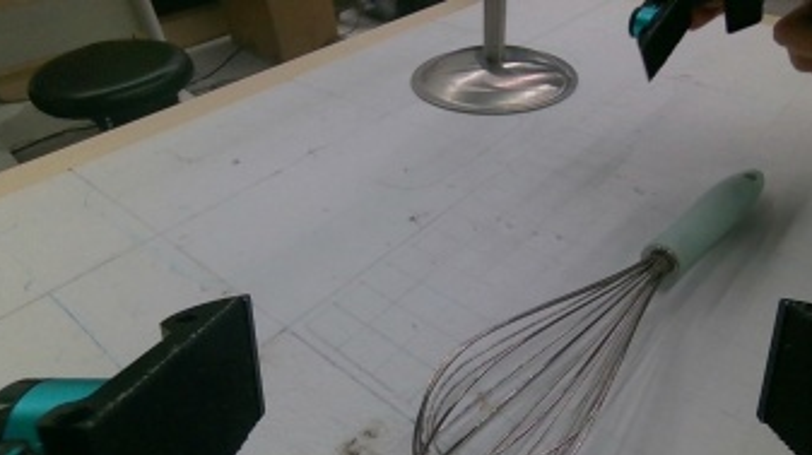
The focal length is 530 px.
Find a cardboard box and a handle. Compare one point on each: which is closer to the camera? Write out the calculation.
Cardboard box: pixel (283, 30), depth: about 204.4 cm
Handle: pixel (726, 203), depth: about 29.7 cm
Comparison: 29.7 < 204.4
Answer: handle
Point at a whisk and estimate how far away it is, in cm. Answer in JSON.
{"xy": [524, 381], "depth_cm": 23.5}
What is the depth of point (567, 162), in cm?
36.9
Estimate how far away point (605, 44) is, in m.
0.534
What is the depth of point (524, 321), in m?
0.262
